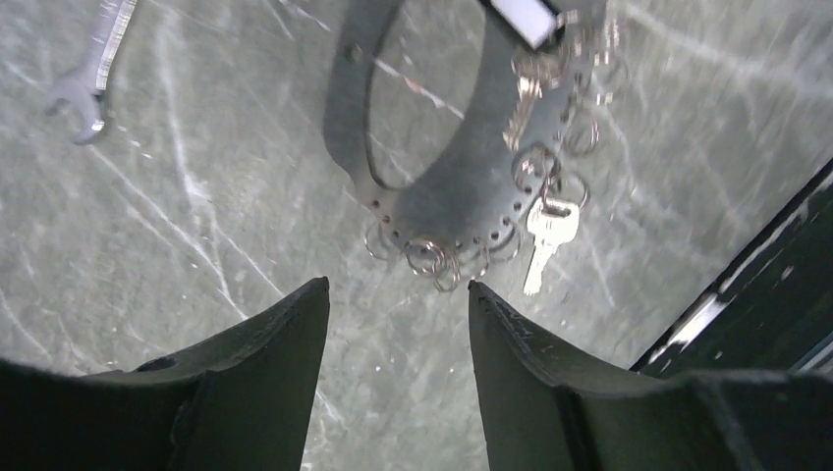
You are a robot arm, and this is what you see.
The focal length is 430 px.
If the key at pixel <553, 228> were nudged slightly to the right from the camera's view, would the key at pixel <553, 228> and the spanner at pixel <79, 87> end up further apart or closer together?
further apart
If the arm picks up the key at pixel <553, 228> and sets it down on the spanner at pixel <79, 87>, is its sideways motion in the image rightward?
no
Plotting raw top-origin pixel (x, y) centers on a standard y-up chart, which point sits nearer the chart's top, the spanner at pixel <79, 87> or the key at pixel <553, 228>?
the key
